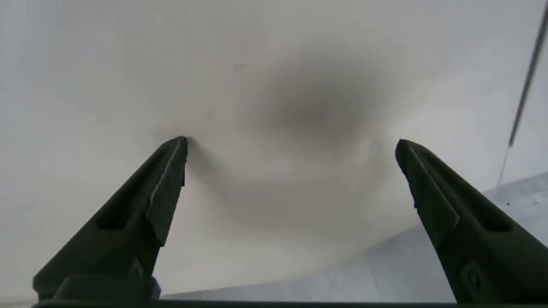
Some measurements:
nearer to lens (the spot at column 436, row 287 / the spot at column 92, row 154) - the spot at column 92, row 154
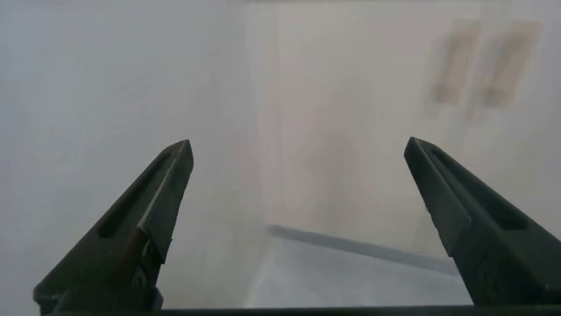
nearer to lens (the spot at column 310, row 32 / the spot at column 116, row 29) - the spot at column 116, row 29
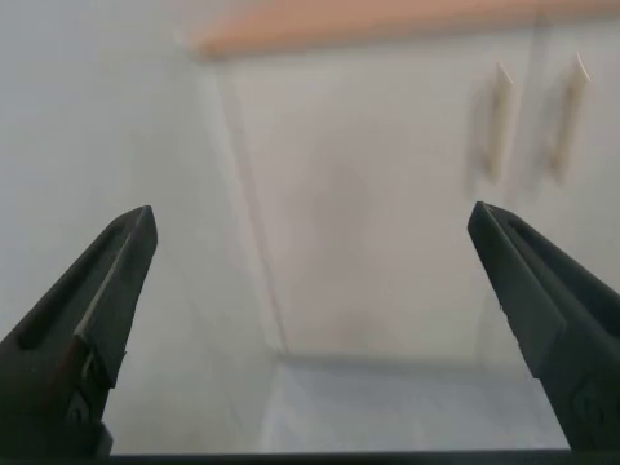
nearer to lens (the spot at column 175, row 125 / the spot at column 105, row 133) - the spot at column 105, row 133
